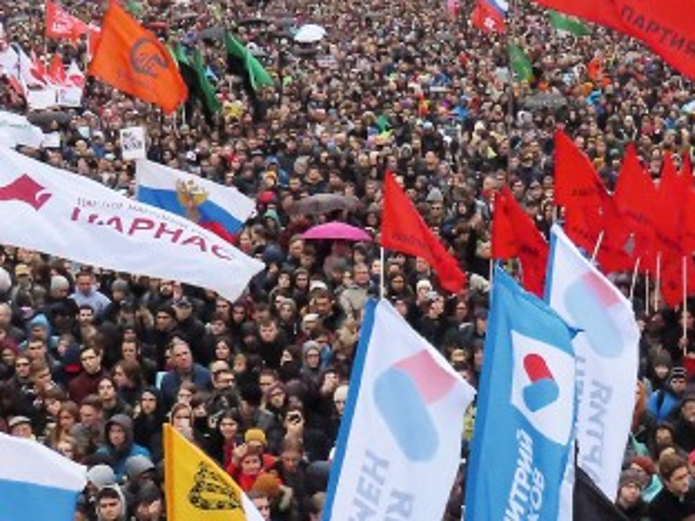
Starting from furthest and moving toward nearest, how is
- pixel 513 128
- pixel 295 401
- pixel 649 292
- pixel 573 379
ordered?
pixel 513 128 > pixel 649 292 > pixel 295 401 > pixel 573 379

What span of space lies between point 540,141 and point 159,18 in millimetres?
22322

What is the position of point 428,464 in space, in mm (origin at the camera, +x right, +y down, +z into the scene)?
(301, 750, 6586)

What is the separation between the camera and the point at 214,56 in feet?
110

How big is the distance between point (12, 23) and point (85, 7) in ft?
12.8

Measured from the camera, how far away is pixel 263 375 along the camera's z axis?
11858 mm

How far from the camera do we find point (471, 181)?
19.6 meters

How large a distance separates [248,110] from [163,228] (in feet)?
50.9

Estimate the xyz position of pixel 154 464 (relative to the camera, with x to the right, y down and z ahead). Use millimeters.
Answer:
(-1073, 1149, 10230)

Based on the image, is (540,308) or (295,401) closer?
(540,308)

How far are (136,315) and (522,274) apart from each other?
2973 millimetres

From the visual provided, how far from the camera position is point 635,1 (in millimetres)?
10752

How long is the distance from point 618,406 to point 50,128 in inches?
745

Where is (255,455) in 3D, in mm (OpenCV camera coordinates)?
(-496, 1064, 9854)

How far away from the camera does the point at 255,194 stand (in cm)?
1871

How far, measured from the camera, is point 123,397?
12106 millimetres

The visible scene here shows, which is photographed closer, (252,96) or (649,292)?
(649,292)

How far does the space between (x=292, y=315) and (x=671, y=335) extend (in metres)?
3.01

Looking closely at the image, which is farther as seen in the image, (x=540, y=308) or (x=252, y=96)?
(x=252, y=96)

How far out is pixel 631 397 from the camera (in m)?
8.65

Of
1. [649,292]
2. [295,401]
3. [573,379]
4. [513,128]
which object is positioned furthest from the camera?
[513,128]

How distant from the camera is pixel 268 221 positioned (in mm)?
17236

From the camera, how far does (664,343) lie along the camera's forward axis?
1367 cm
